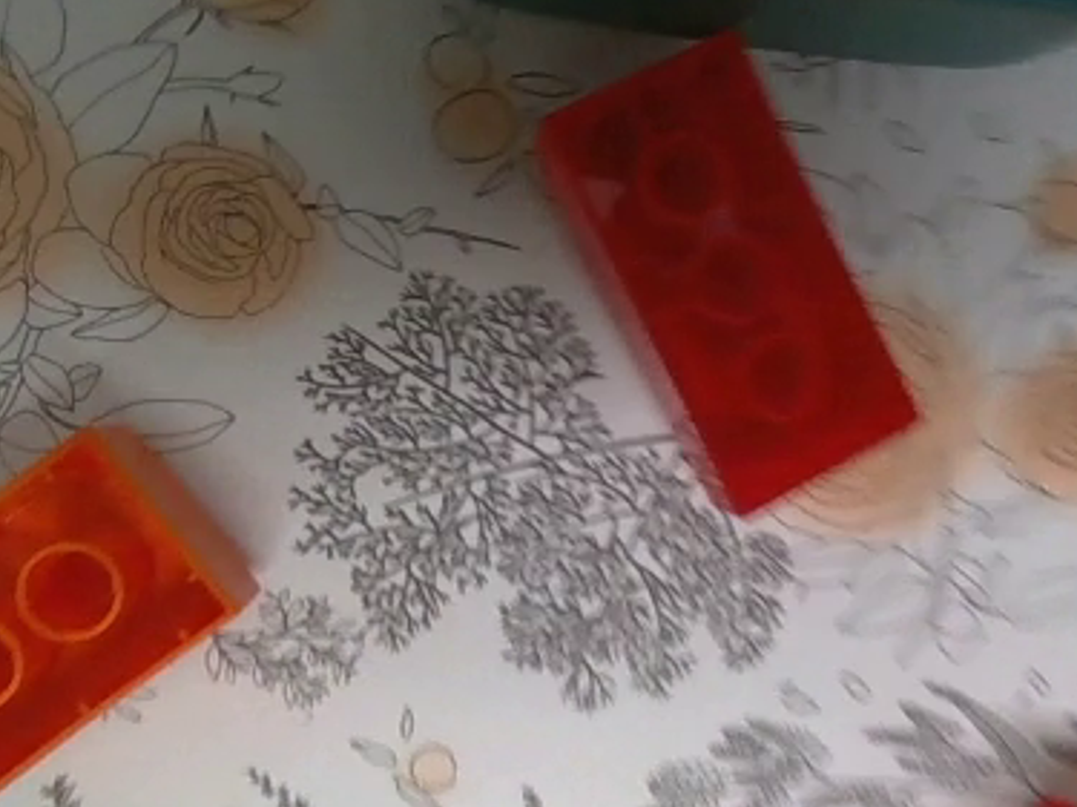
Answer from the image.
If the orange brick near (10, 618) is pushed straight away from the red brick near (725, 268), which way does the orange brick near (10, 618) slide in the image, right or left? left
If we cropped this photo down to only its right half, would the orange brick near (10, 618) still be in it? no
